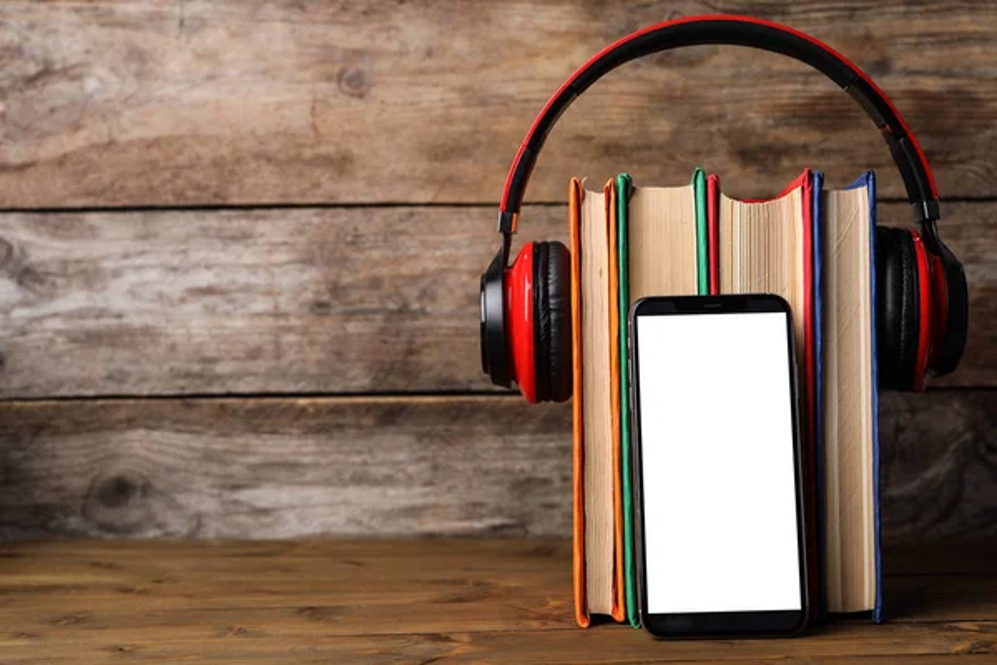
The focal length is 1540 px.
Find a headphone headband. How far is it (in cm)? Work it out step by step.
Position in the image: (738, 39)
Endpoints: (555, 92), (898, 112)
Size in pixels = √((898 − 555)² + (112 − 92)²) = 344 px
Physical size ≈ 16.4 cm
Distance = focal length × physical size ÷ size in pixels = 1540 × 16.4 ÷ 344 = 73.4 cm
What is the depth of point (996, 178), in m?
0.912
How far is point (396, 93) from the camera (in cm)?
92.3
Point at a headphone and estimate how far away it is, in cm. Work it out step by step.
Position in the image: (899, 251)
Endpoints: (500, 248), (939, 215)
Size in pixels = √((939 − 500)² + (248 − 215)²) = 440 px
Physical size ≈ 20.8 cm
Distance = focal length × physical size ÷ size in pixels = 1540 × 20.8 ÷ 440 = 72.8 cm
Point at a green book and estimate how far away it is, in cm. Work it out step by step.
Position in the image: (657, 275)
Endpoints: (630, 624), (667, 188)
Size in pixels = √((667 − 630)² + (624 − 188)²) = 438 px
Physical size ≈ 20.4 cm
Distance = focal length × physical size ÷ size in pixels = 1540 × 20.4 ÷ 438 = 71.7 cm
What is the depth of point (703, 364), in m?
0.706
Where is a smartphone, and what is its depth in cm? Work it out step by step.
Position in the image: (717, 467)
Endpoints: (707, 298), (726, 634)
Size in pixels = √((726 − 707)² + (634 − 298)²) = 337 px
Physical size ≈ 15.3 cm
Distance = focal length × physical size ÷ size in pixels = 1540 × 15.3 ÷ 337 = 69.9 cm
